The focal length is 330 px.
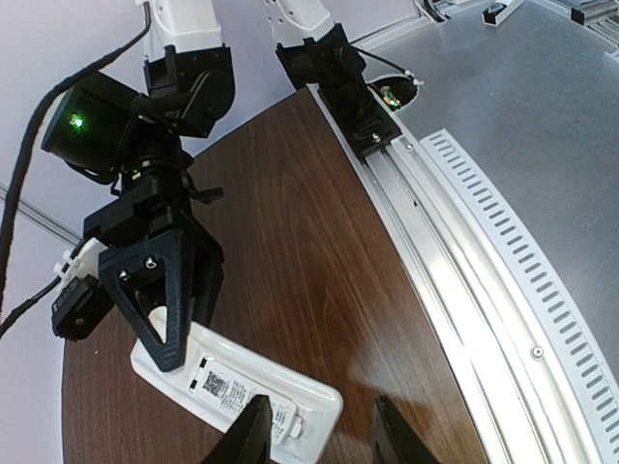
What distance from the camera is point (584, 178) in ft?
0.867

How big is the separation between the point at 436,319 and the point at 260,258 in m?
0.227

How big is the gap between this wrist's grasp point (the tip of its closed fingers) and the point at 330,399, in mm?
61

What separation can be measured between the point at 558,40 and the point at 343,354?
0.573 m

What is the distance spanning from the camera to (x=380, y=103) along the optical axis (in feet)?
1.466

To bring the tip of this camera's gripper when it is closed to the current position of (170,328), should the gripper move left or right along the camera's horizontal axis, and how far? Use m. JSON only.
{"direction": "left", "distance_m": 0.084}

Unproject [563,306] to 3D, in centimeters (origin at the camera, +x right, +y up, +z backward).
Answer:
(21.8, -5.8, -22.9)

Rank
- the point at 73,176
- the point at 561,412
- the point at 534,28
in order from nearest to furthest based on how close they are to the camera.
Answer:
the point at 561,412, the point at 534,28, the point at 73,176

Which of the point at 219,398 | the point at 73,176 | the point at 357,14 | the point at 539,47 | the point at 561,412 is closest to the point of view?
the point at 219,398

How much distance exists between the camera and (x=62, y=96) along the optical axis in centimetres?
16.2

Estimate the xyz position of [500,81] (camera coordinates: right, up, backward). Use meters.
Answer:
(0.256, 0.225, -0.371)

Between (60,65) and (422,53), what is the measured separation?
0.665m

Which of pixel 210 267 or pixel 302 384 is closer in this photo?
pixel 302 384

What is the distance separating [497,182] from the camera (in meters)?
0.312

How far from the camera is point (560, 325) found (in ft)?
0.735

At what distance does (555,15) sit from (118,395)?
99.2cm

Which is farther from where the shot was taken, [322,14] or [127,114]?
[322,14]

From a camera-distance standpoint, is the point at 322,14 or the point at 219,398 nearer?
the point at 219,398

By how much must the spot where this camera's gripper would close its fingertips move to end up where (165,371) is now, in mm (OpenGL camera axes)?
(-87, -20, -68)

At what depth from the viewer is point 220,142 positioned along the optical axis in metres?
0.596

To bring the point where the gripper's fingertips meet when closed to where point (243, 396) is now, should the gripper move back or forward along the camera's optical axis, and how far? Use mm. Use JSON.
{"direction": "forward", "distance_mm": 57}

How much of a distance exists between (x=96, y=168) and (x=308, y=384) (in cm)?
20.9

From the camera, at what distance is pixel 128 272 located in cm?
17.4

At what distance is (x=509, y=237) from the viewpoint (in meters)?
0.281

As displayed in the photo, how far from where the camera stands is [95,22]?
391 millimetres

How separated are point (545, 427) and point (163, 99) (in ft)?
1.313

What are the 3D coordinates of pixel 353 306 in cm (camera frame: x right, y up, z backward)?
(3.6, -6.6, -32.5)
